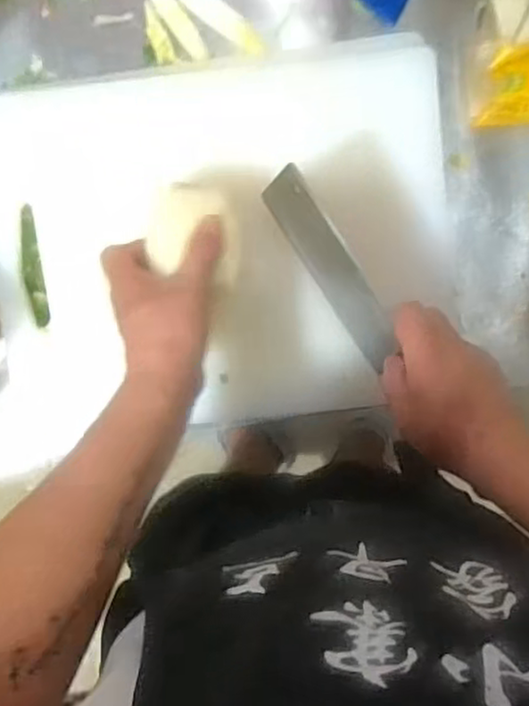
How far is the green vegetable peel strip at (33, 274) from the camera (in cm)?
60.7
